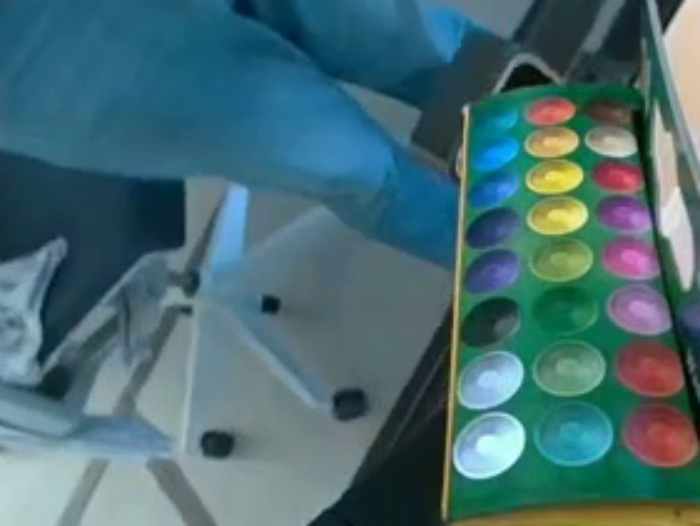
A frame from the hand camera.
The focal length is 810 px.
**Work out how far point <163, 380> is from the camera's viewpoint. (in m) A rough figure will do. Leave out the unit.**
1.8

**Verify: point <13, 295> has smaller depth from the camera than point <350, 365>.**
yes

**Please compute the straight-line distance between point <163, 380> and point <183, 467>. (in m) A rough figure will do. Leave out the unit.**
0.2

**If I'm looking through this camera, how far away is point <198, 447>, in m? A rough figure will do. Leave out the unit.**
1.7

